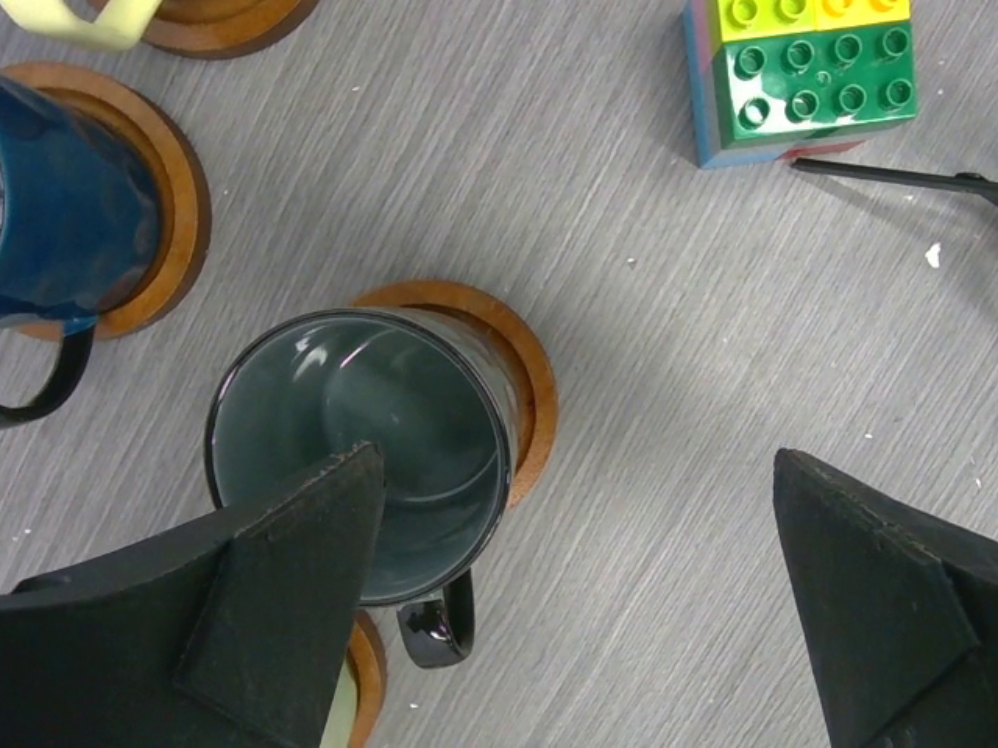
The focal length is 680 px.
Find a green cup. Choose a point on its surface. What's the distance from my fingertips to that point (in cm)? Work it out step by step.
Where the fingertips would meet: pixel (576, 459), depth: about 14.9 cm
Green cup: pixel (387, 377), depth: about 27.7 cm
Forward = object depth - fingertip depth = 27.7 - 14.9 = 12.8 cm
Right of the fingertips: about -8.0 cm
Down from the fingertips: about -1.8 cm
Total distance = sqrt(forward^2 + right^2 + down^2) = sqrt(12.8^2 + (-8.0)^2 + (-1.8)^2) = 15.2 cm
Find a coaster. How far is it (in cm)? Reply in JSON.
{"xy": [94, 94], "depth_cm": 26.2}
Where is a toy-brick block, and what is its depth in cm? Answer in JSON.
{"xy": [819, 84], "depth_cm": 22.4}
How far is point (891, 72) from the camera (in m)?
0.22
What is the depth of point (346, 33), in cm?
27.2
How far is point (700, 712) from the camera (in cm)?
31.4
